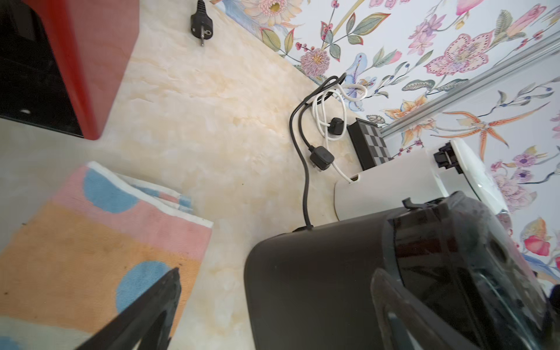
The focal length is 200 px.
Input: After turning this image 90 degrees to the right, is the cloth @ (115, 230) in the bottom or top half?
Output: Top
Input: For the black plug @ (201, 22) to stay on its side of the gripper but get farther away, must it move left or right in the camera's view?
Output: Left
